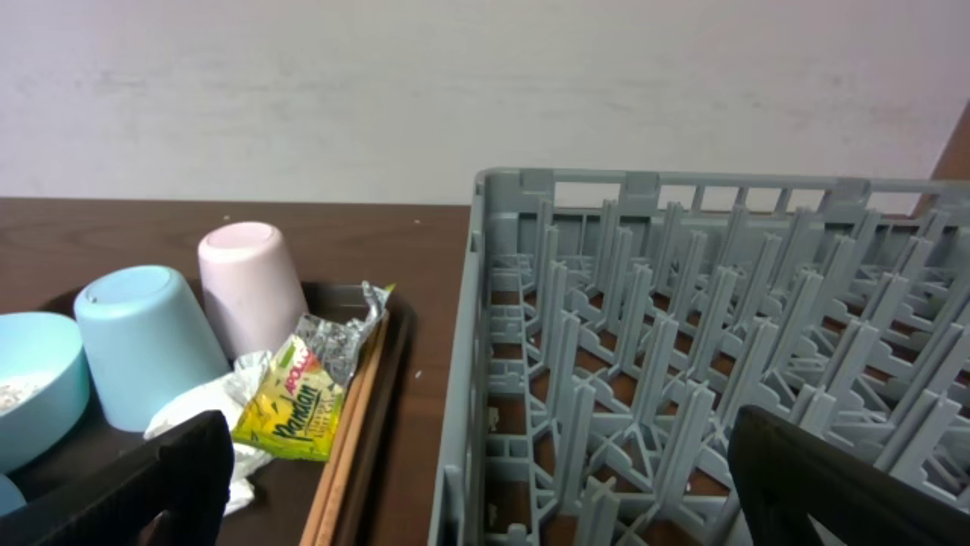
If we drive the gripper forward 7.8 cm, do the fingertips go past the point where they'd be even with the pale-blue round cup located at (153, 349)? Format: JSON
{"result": false}
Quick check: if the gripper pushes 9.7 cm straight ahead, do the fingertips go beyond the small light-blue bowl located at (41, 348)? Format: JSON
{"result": false}
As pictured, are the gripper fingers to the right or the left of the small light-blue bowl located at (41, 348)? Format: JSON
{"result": "right"}
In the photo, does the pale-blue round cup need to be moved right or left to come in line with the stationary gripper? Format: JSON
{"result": "right"}
